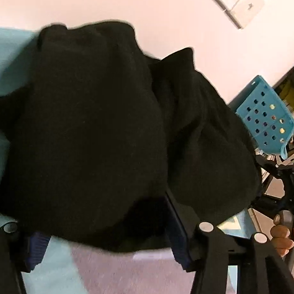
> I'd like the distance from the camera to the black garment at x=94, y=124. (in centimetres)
About 10.3 cm
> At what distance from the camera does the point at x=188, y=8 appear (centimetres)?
About 22.5 cm
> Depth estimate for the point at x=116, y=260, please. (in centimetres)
About 13.2 cm
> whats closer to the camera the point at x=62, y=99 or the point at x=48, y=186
The point at x=48, y=186
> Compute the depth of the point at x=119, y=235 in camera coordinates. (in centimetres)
About 9.8 cm
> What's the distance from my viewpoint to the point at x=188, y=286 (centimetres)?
About 15.7 cm
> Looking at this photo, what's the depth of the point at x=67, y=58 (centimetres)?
About 11.4 cm
